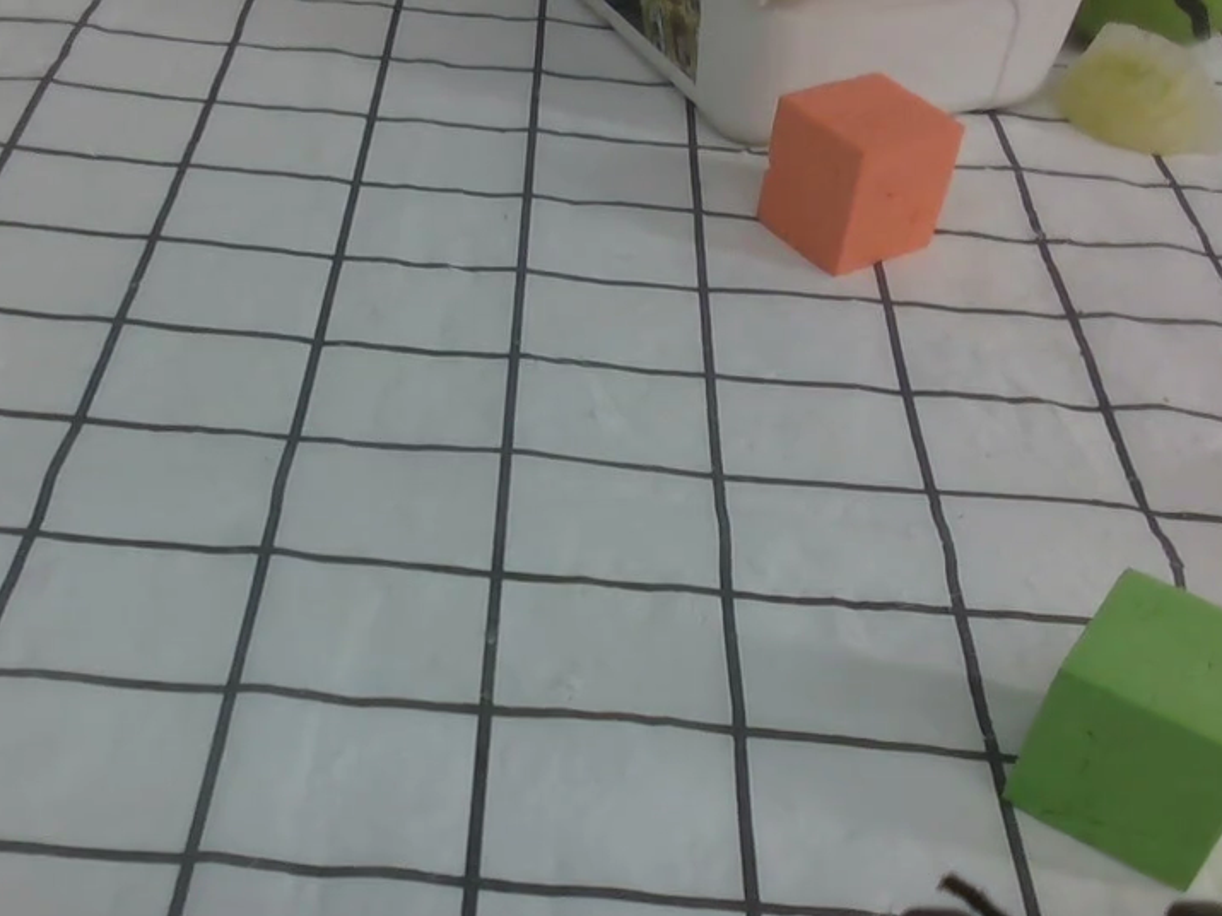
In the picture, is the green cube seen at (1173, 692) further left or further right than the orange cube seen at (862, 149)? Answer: right
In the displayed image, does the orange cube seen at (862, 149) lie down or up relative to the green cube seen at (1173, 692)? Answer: up
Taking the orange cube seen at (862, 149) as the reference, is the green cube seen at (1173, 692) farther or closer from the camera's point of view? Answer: closer
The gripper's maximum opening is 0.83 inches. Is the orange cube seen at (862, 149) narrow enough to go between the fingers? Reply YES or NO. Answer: NO
